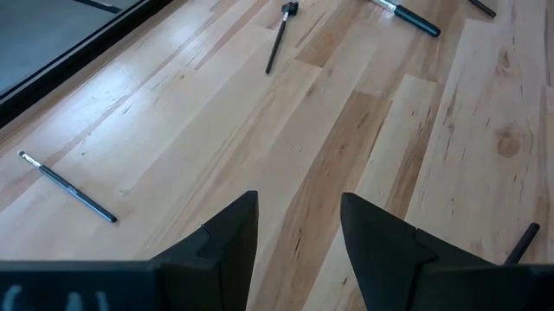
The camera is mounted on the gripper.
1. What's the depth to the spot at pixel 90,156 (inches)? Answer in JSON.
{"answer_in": 10.8}
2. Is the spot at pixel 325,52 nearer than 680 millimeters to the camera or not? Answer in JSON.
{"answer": true}
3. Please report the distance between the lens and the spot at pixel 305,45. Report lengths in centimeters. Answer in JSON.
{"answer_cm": 35.5}
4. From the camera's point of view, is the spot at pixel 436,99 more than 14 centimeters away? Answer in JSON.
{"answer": true}
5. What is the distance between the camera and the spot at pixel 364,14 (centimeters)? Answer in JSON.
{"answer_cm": 38.9}
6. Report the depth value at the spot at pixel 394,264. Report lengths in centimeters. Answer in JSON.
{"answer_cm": 6.8}
